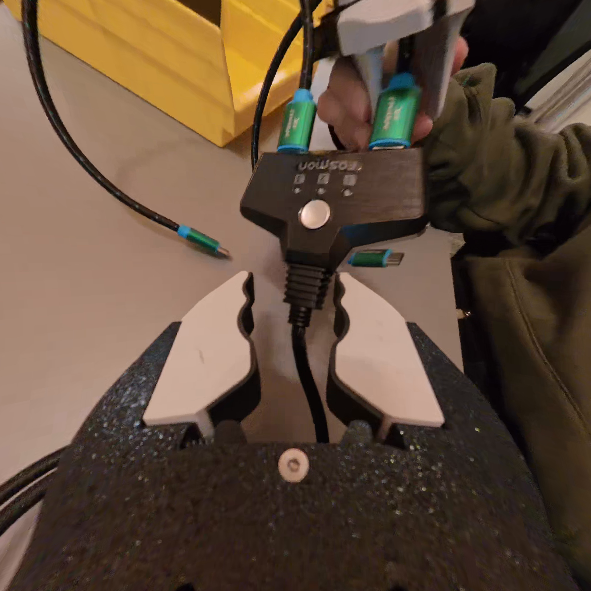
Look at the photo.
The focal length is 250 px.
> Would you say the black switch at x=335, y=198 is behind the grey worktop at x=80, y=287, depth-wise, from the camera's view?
No.
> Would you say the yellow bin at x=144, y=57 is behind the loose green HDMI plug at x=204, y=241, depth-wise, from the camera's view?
Yes.
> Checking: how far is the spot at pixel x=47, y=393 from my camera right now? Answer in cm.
14.8cm.
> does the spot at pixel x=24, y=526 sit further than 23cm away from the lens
No.
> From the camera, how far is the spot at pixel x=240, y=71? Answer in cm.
34.9cm.
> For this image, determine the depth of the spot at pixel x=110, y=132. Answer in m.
0.245m.
